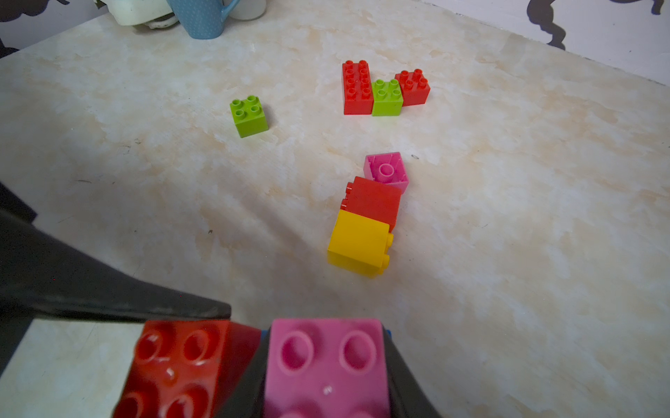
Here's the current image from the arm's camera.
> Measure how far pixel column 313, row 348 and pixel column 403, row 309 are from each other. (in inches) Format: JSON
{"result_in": 5.2}
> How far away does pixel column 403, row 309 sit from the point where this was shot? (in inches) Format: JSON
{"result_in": 7.1}
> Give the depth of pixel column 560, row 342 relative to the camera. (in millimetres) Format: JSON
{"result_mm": 175}
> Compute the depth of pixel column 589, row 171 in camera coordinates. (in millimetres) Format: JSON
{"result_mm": 242}
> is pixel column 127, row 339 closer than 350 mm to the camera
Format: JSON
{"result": true}
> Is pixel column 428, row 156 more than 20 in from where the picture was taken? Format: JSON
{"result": false}
